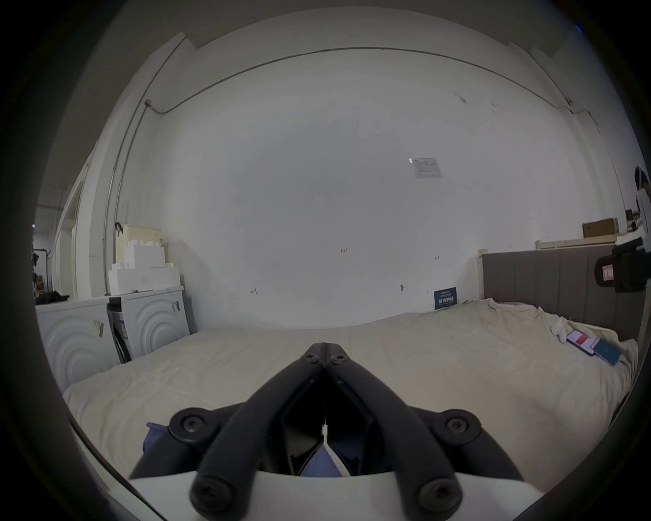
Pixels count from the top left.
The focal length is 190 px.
camera distance: the surface at (283, 200) less than the surface at (426, 358)? nope
how far the surface at (341, 339) from the surface at (266, 205) approximately 0.98 meters
How far back from the lens is the surface at (390, 234)? approximately 1.16 meters
Compute the depth of the surface at (266, 205) in camera coordinates. approximately 1.25 meters
What distance is the surface at (341, 339) from the camera at? approximately 0.89 meters
